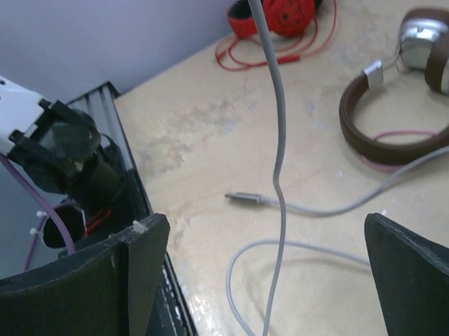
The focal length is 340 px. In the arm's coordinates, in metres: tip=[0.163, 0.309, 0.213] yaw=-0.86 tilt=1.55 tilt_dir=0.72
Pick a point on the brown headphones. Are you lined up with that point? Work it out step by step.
Brown headphones: at (444, 48)
Going straight down, the gripper lands at: (329, 333)
Gap right in the picture ~ 0.171 m
Gap up in the picture ~ 0.278 m
Picture right, in the arm's axes = (cos(yaw), sin(yaw)) = (cos(-0.86), sin(-0.86)) = (0.652, -0.758)
Picture up, in the arm's axes = (-sin(yaw), cos(yaw)) = (0.758, 0.652)
Move = gap right * picture right + gap up * picture up = 0.171 * (0.652, -0.758) + 0.278 * (0.758, 0.652) = (0.322, 0.052) m
Goal = tip + move = (0.163, 0.309) + (0.322, 0.052) = (0.485, 0.361) m
Distance to move = sqrt(0.322**2 + 0.052**2) = 0.326 m
Lined up (within 0.02 m)? 0.326 >= 0.02, so no
